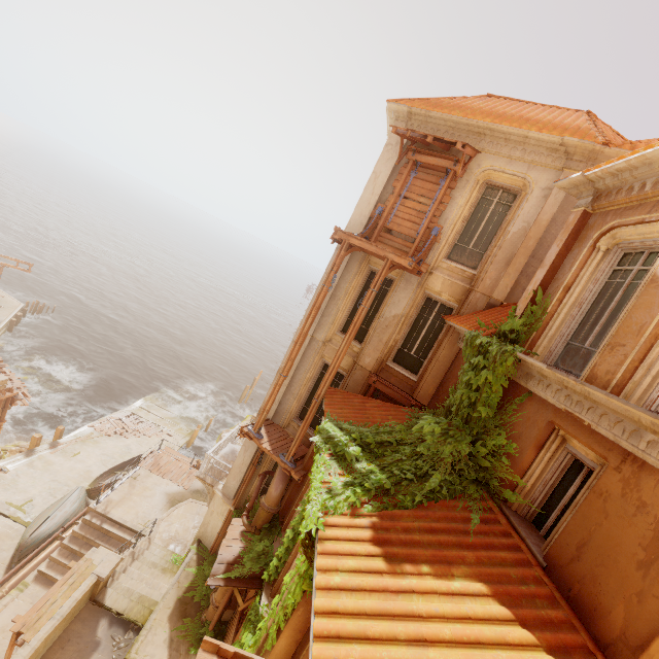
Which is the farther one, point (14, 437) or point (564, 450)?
point (14, 437)

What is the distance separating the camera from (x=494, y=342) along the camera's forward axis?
709 centimetres

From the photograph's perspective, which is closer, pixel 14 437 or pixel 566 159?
pixel 566 159

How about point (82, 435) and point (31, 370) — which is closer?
point (82, 435)

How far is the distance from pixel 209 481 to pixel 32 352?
34.7 metres

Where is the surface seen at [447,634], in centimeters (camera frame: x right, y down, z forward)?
(135, 349, 376)

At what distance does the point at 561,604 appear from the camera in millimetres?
4148

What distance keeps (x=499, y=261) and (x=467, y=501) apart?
6.84m

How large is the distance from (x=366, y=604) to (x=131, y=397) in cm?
3899

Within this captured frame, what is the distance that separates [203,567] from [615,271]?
53.7 feet

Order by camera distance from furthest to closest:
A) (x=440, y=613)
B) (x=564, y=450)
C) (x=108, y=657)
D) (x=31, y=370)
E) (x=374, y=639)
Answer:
1. (x=31, y=370)
2. (x=108, y=657)
3. (x=564, y=450)
4. (x=440, y=613)
5. (x=374, y=639)

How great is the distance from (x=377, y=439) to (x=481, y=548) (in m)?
3.10

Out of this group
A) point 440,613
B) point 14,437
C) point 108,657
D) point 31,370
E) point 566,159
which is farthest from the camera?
point 31,370

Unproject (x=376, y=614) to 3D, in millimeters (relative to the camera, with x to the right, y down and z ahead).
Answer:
(563, 3424, 3963)

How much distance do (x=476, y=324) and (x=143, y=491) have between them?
18740 mm

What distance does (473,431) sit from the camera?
7.23m

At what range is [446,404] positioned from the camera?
9133 mm

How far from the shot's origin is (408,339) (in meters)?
11.2

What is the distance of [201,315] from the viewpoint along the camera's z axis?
73.9m

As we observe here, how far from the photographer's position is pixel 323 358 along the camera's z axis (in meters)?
12.5

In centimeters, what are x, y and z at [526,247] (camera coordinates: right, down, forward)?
(557, -231, 931)

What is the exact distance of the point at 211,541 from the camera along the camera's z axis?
13.8m

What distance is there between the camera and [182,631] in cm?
1088
